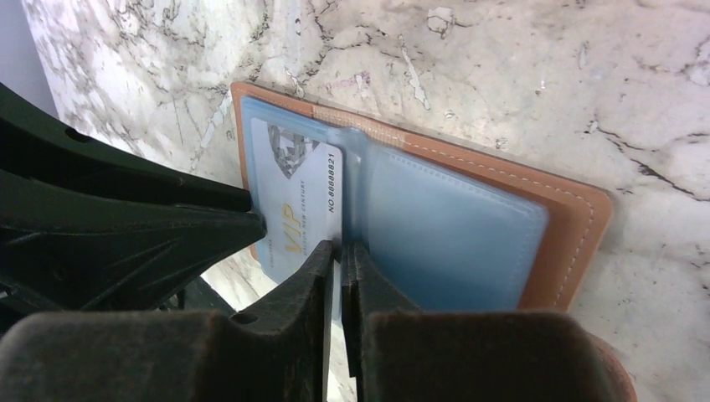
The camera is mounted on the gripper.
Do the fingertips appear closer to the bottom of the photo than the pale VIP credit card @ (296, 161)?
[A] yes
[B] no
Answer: A
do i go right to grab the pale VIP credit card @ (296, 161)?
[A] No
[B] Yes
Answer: A
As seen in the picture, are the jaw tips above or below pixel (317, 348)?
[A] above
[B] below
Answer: A
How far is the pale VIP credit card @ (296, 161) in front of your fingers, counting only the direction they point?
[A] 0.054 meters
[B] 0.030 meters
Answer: B
